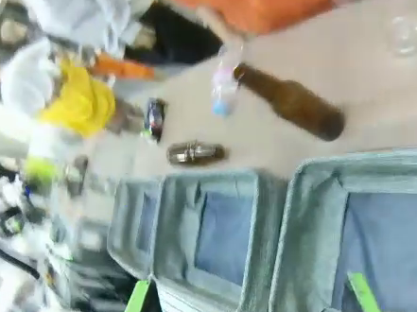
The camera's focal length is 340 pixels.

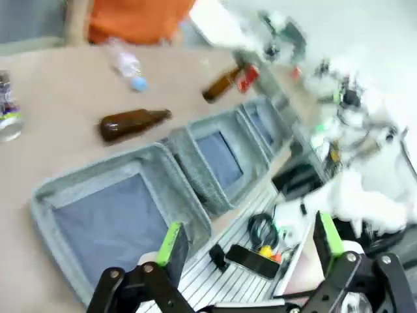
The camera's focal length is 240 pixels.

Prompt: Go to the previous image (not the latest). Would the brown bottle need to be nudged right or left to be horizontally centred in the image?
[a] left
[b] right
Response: [a]

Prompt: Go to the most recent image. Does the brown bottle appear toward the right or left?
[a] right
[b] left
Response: [b]

